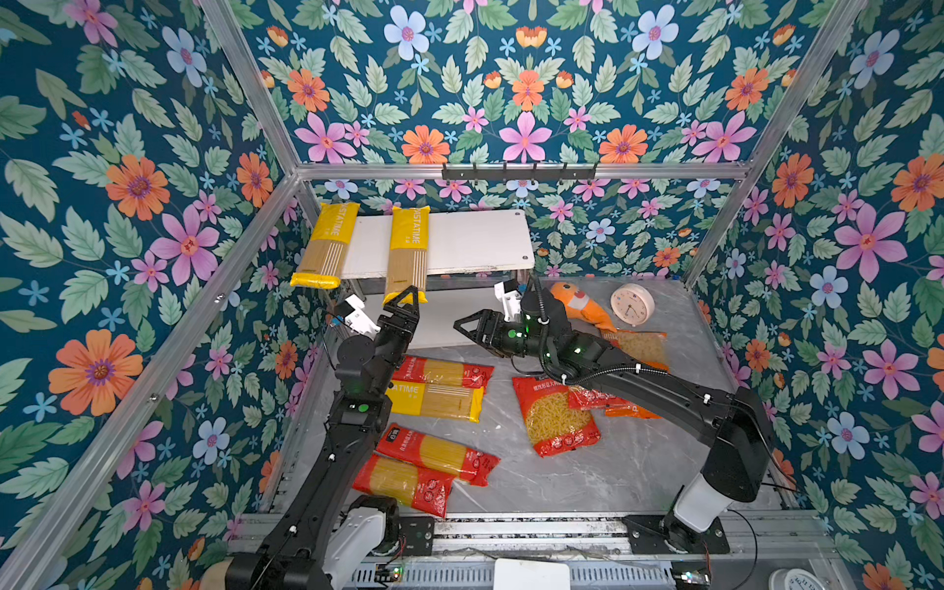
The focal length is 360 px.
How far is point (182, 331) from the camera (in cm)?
61.4
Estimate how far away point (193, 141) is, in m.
0.668
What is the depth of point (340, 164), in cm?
95.1
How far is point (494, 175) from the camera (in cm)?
94.1
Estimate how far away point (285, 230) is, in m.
0.953
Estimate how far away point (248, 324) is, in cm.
82.1
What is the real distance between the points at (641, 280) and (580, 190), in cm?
42.7
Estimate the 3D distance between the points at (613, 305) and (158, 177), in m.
1.077
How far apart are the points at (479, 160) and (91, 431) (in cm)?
88.2
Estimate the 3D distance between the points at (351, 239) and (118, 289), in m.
0.396
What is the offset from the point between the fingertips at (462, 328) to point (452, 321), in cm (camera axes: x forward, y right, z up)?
-2.8, -1.8, 1.5
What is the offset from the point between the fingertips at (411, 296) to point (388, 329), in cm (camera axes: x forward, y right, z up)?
-7.8, -2.2, -6.3
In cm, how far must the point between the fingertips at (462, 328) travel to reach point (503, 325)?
10.4
